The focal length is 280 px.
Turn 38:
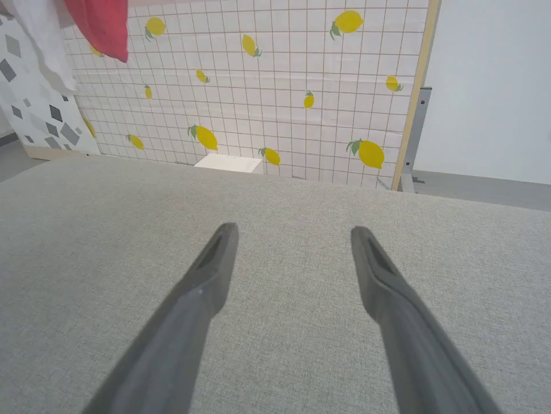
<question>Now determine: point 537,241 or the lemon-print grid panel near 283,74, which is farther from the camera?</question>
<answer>lemon-print grid panel near 283,74</answer>
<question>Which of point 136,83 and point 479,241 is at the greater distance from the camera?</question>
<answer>point 136,83</answer>
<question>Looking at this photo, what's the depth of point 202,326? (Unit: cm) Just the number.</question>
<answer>7.6</answer>
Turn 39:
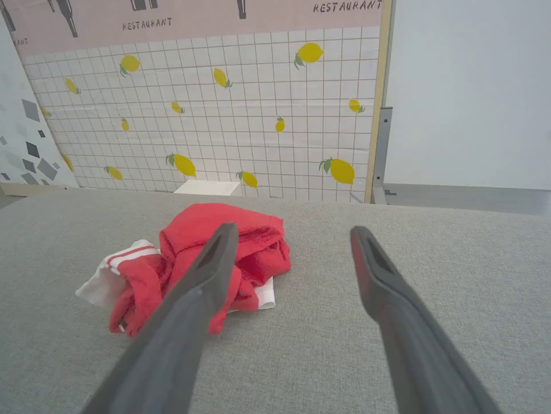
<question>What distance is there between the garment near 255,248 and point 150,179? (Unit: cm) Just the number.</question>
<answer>104.0</answer>
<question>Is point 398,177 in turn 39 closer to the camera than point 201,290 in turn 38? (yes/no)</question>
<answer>no</answer>
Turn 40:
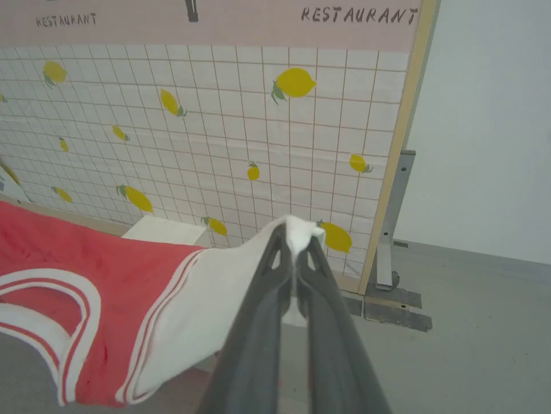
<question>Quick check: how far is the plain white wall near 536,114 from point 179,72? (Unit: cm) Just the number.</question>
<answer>75.0</answer>
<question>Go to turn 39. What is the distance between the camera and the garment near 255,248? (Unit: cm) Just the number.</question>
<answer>27.7</answer>
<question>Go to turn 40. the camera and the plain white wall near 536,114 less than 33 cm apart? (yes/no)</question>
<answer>no</answer>
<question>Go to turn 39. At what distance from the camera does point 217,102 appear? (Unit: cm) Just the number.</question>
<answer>93.3</answer>
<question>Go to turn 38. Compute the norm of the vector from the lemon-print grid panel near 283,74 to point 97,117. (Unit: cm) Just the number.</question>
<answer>84.2</answer>
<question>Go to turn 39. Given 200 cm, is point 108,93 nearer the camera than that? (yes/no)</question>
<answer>yes</answer>
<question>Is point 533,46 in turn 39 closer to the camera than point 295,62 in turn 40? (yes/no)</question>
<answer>no</answer>
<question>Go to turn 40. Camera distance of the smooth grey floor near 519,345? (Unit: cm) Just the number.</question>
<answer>65.7</answer>
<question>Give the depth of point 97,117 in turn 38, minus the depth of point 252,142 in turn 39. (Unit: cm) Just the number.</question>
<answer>21.2</answer>
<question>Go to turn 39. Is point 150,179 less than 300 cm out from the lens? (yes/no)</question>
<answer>yes</answer>
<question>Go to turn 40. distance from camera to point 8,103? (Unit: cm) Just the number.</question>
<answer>79.9</answer>
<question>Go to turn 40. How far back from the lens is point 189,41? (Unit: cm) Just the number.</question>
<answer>53.0</answer>
